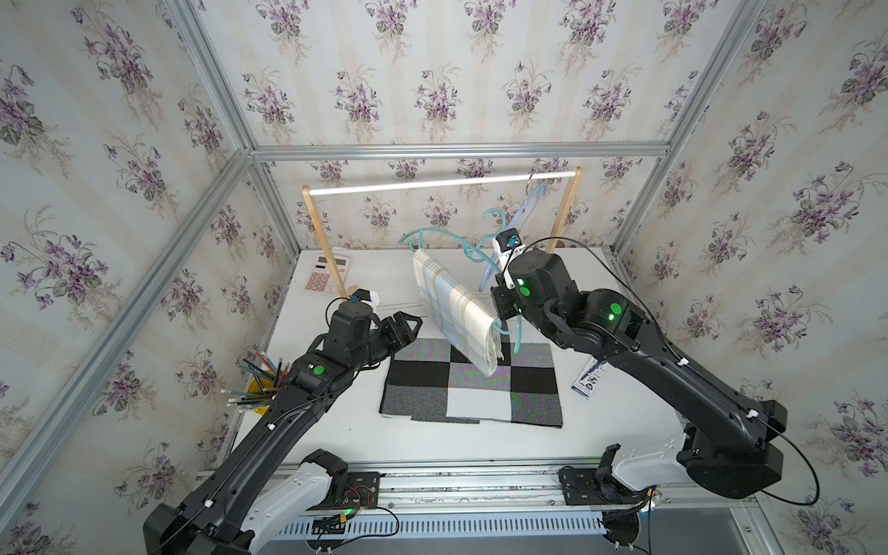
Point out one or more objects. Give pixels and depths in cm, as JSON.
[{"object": "yellow pencil cup", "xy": [259, 380], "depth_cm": 80.2}, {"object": "pink calculator", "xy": [320, 280], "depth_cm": 111.7}]
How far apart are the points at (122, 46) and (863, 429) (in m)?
1.434
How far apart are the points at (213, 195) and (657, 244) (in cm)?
124.9
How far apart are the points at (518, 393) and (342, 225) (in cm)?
80.6
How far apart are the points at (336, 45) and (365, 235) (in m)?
0.584
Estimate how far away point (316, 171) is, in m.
1.046
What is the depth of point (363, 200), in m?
1.134
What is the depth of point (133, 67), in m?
0.626
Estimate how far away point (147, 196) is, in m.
0.660
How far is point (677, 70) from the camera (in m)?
0.837
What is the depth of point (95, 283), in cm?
56.1
